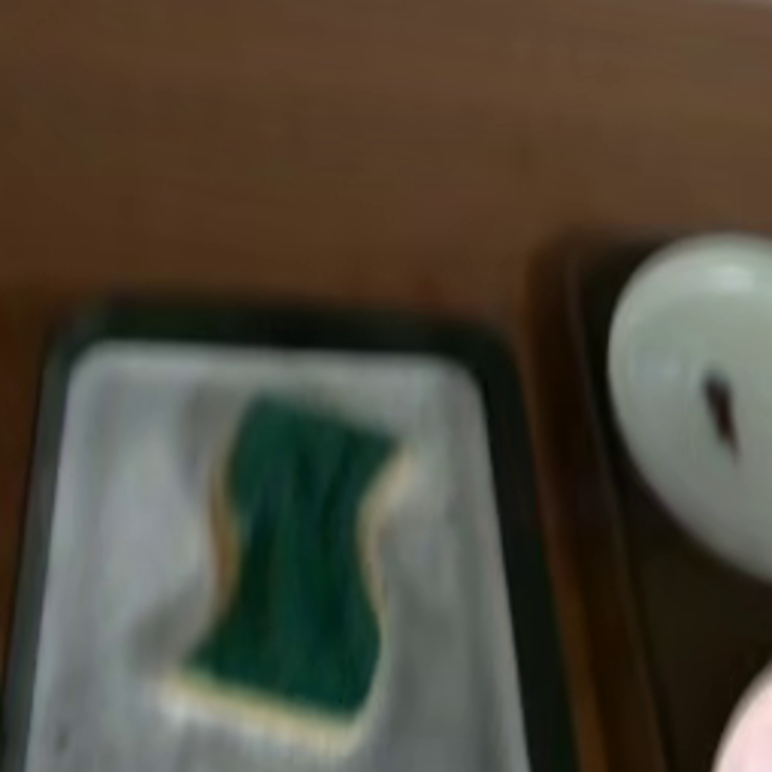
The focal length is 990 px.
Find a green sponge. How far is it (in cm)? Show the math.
Position in the image: (283, 664)
Edges: (263, 731), (328, 417)
Apparent size = sqrt((328 - 263)**2 + (731 - 417)**2) = 321 px
Real size ~ 11.5 cm
Depth = focal length * real size / apparent size = 990 * 11.5 / 321 = 35.5 cm
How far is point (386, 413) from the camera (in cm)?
42.6
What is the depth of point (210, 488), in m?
0.387
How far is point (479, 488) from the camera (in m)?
0.419
